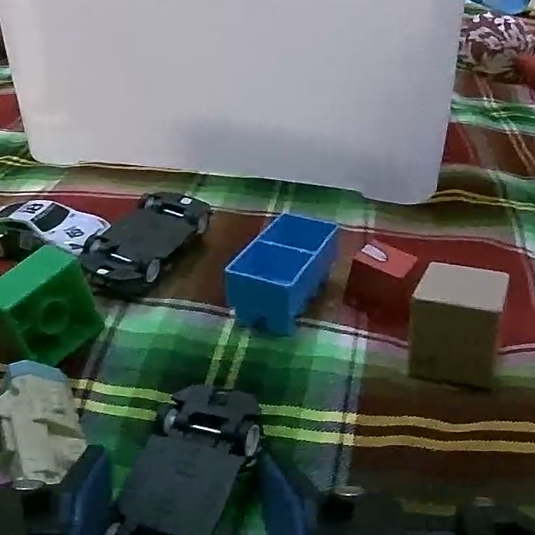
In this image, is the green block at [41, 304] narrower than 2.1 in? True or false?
true
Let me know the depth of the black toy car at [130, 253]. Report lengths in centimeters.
Maybe 22.4 cm.
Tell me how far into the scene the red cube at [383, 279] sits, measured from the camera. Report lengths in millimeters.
209 mm.
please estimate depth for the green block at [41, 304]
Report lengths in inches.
The camera is 7.6 in from the green block at [41, 304].
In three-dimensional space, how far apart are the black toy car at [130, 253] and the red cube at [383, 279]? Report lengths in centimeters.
Straight line: 9.5 cm.
